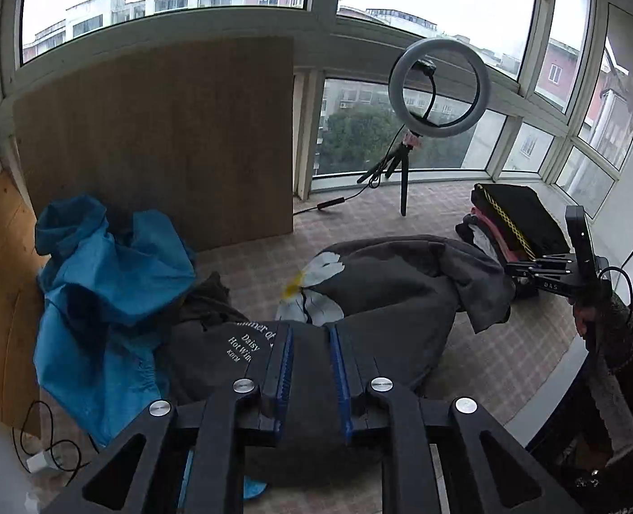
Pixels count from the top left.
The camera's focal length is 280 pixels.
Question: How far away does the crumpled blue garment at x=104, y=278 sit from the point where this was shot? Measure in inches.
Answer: Approximately 10.7 in.

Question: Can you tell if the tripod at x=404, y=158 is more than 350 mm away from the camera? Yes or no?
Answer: Yes.

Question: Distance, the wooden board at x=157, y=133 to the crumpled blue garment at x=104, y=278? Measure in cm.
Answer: Approximately 23.9 cm.

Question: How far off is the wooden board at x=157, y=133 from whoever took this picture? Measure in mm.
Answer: Approximately 358 mm.

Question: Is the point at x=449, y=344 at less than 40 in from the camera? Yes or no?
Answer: Yes.

